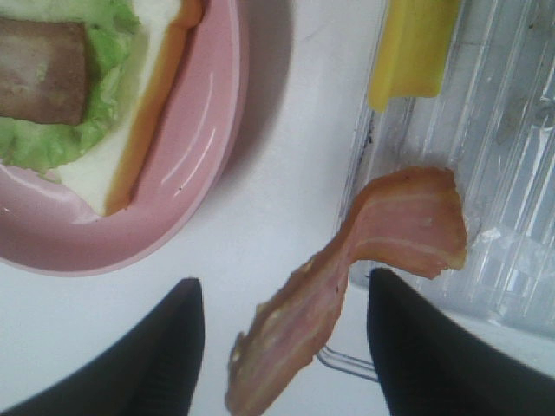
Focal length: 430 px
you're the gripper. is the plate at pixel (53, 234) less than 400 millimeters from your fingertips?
yes
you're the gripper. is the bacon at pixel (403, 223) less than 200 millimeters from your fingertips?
yes
